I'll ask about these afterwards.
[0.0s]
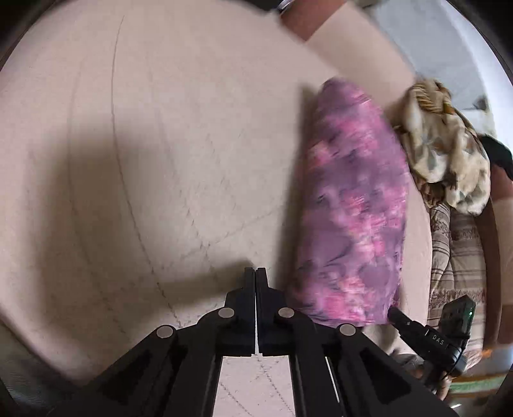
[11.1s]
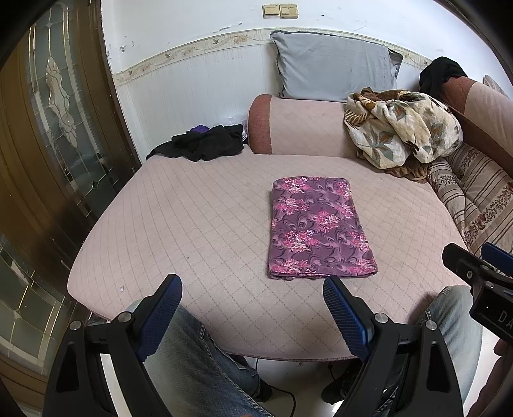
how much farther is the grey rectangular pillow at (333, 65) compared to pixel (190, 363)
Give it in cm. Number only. 44.3
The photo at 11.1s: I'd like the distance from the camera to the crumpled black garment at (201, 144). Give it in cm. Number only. 76.9
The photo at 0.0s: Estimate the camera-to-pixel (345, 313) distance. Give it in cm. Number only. 14.3
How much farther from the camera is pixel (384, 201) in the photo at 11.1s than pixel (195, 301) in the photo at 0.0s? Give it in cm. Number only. 40.0
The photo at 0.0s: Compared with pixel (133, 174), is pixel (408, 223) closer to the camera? no
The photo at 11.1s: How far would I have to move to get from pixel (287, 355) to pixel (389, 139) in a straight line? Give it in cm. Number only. 76.5
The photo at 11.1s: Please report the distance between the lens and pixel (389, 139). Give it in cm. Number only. 56.3
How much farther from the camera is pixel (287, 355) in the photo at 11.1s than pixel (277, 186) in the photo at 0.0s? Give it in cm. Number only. 11.7
